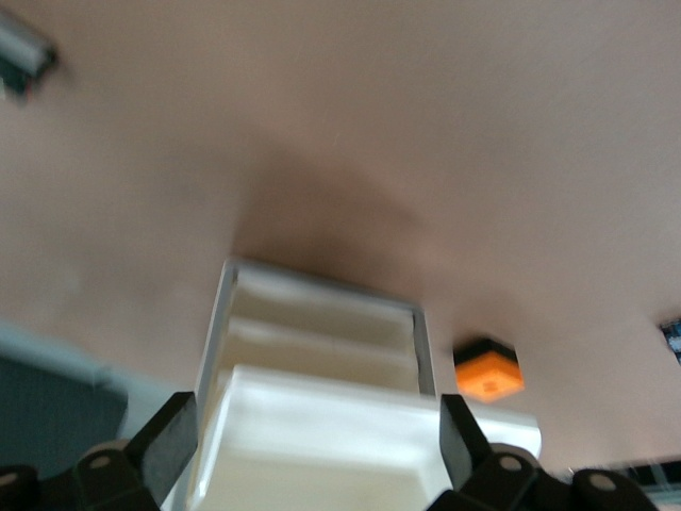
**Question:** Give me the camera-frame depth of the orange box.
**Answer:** The camera is 632 millimetres from the orange box.

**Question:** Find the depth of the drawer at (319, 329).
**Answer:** Approximately 556 millimetres.

